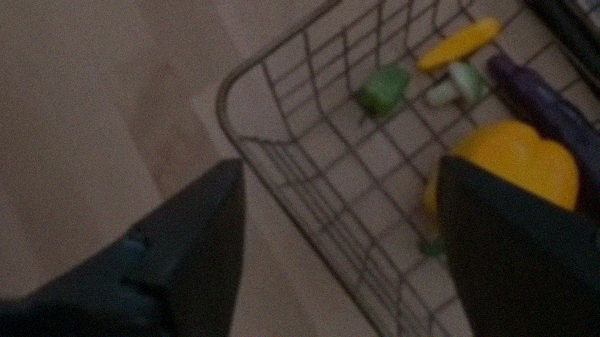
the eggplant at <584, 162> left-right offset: 17.0 centimetres to the right
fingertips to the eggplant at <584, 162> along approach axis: 19.5 centimetres
